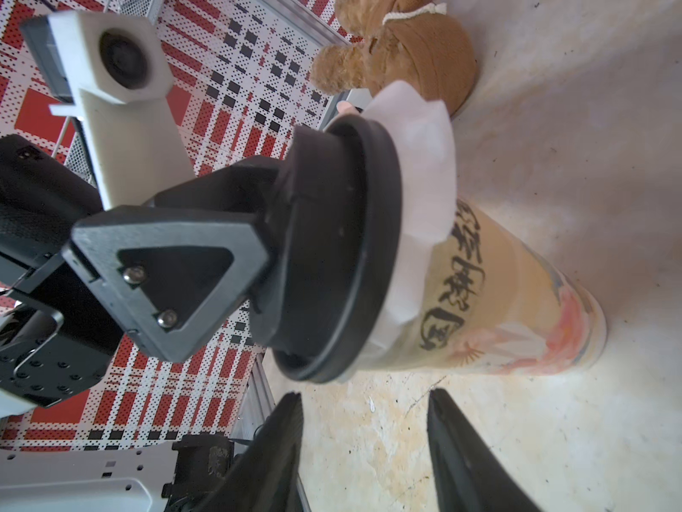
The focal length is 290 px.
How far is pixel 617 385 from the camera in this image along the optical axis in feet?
0.48

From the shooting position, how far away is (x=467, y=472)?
0.06 metres

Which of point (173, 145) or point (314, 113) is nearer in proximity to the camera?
point (173, 145)

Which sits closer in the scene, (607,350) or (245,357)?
(607,350)

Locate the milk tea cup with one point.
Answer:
[507,301]

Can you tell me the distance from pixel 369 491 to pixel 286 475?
10.24 inches

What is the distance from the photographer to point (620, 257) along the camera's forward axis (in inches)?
6.27

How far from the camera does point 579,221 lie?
0.603 ft

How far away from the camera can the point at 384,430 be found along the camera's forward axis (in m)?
0.29

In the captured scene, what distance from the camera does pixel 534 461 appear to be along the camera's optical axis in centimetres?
17.1

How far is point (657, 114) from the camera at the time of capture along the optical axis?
0.528 feet

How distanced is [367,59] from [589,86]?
0.22 m

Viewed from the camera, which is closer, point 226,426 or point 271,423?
point 271,423

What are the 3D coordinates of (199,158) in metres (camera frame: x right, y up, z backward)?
(-0.302, 0.197, -0.641)

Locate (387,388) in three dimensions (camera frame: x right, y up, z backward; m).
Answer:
(0.051, -0.130, -0.302)

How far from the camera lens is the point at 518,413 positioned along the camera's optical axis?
0.611 ft

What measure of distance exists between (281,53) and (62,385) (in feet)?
2.28

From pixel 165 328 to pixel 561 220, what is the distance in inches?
9.79
